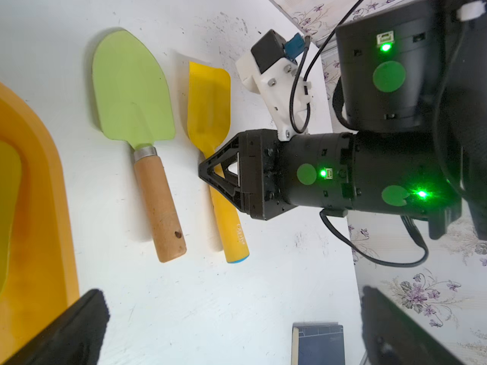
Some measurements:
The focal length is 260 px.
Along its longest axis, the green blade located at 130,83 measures 10.0 cm.
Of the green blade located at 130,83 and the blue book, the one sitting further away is the blue book.
